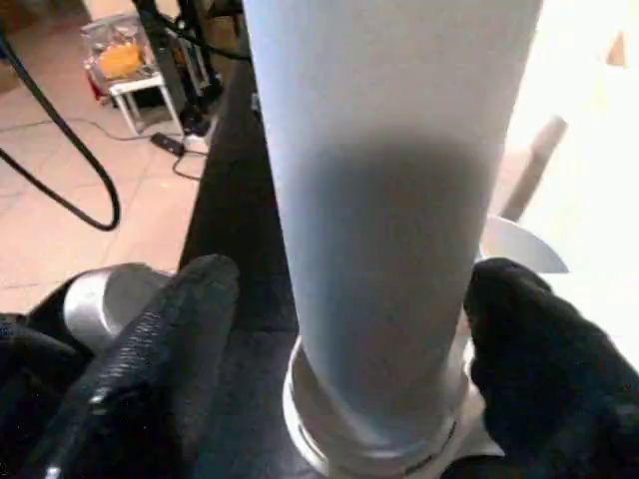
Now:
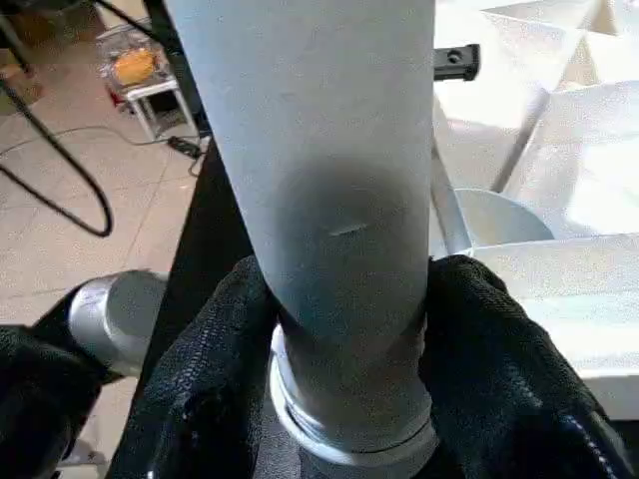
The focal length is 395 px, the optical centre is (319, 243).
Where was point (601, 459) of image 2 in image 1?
on the gripper
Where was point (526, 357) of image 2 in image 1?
on the gripper
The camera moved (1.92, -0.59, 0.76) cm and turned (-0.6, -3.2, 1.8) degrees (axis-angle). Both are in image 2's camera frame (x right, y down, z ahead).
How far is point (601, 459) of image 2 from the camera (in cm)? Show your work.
In image 1: it moves with the camera, so can't triangulate
Depth ≈ 5.3 cm
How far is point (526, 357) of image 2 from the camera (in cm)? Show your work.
In image 1: it moves with the camera, so can't triangulate
Depth ≈ 6.9 cm
